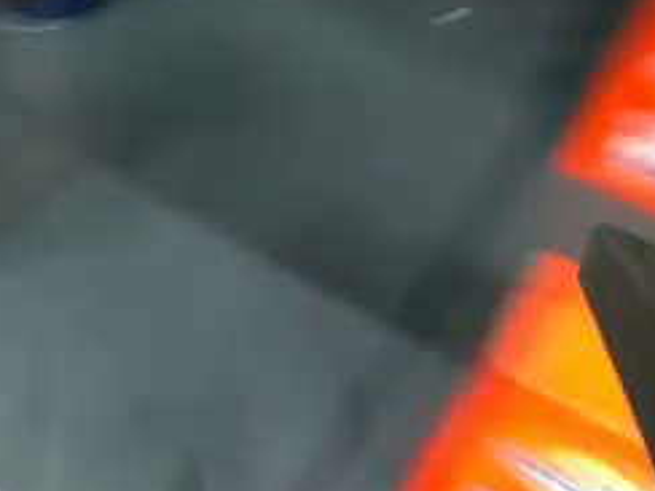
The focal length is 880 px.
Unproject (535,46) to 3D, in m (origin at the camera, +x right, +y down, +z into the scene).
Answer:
(0.092, -0.090, 0.426)

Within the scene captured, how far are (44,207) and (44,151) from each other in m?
0.029

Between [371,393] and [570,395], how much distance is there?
4.14 inches

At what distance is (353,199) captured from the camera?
1.213 ft

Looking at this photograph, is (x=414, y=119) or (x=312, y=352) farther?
(x=414, y=119)

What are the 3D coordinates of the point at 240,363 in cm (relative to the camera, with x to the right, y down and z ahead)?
(-3.2, 4.2, 31.5)

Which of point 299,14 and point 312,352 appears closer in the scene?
point 312,352

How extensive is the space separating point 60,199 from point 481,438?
0.186 meters

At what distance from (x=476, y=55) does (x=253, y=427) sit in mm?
222

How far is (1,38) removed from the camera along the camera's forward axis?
38.6 centimetres

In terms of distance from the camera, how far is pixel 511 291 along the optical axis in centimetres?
35.7

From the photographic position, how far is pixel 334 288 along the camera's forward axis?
1.124ft

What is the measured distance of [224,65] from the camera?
1.316 ft

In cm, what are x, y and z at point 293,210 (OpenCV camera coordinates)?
(-1.4, -1.4, 36.1)

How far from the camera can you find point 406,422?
31.5cm

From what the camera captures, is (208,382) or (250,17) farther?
(250,17)

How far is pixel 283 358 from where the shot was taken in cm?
32.1

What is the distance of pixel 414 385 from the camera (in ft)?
1.065

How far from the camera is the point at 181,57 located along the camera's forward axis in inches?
15.69

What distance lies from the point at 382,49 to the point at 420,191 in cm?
8.4

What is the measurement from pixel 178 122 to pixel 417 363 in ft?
0.470
